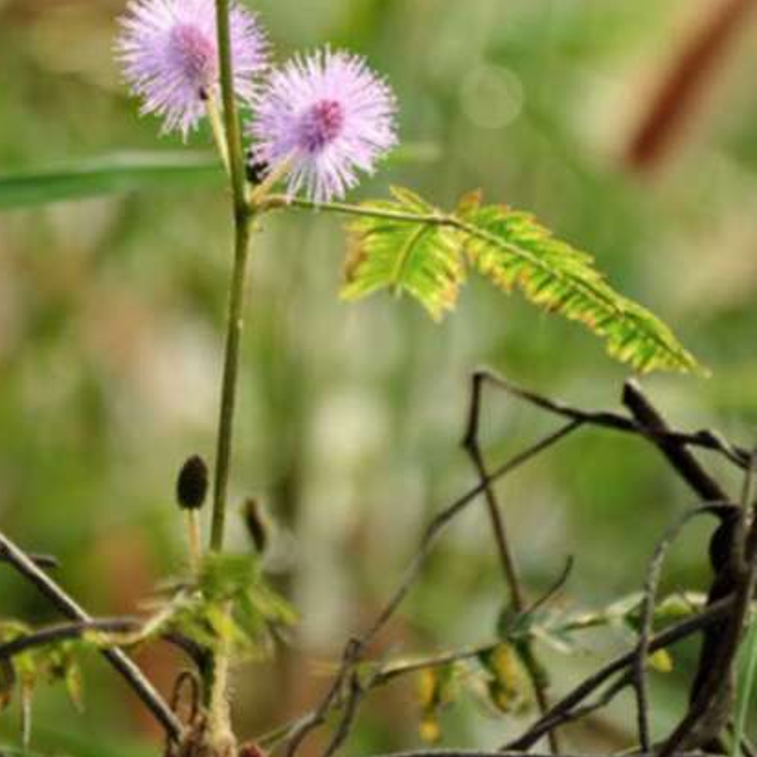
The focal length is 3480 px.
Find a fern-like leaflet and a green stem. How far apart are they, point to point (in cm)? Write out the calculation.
Fern-like leaflet: pixel (502, 259), depth ≈ 46.6 cm
Green stem: pixel (232, 114), depth ≈ 44.4 cm
Offset in the image plane ≈ 4.1 cm
Depth offset = 46.6 − 44.4 = 2.2 cm
Distance = √(offset in the image plane² + depth offset²) = √(4.1² + 2.2²) = 4.7 cm
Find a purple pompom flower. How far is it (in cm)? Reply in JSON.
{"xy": [184, 48], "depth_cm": 45.6}
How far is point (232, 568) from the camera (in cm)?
42.8
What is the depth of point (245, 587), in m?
0.430
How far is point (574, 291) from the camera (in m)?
0.467
